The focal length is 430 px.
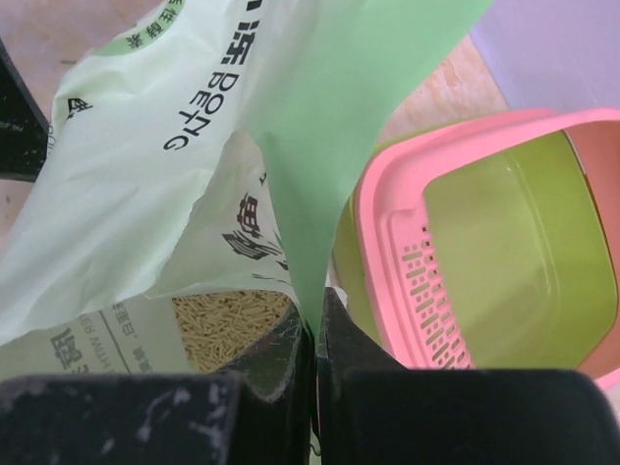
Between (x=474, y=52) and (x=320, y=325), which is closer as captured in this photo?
(x=320, y=325)

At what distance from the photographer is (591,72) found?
1.677 ft

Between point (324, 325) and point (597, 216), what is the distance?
0.531 meters

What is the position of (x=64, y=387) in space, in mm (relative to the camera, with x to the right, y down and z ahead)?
(-19, 12, 34)

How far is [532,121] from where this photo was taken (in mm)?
361

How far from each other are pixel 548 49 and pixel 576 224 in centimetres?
22.9

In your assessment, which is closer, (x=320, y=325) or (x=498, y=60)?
(x=320, y=325)

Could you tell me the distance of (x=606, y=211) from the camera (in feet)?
1.602

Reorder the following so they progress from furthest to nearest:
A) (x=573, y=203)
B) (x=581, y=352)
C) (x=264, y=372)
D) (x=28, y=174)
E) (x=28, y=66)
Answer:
(x=573, y=203) → (x=581, y=352) → (x=28, y=66) → (x=28, y=174) → (x=264, y=372)

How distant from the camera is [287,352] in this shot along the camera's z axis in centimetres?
8.8

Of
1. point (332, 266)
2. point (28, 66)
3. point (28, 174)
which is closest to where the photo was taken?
point (28, 174)

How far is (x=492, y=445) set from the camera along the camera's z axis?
30 millimetres

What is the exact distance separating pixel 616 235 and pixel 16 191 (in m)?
0.594

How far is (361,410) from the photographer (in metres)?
0.036

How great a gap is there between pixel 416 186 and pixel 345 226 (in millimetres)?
66

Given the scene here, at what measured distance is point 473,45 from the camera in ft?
1.883

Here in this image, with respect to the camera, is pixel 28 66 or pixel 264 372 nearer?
pixel 264 372

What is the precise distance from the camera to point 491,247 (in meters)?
0.511

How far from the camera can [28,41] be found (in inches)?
12.42

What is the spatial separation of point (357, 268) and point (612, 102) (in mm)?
431

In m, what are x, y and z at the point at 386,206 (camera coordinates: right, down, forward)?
(0.058, -0.019, 0.317)

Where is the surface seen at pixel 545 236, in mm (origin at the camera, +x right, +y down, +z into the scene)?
(314, 5, 549)

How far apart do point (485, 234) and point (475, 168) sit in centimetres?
8.4
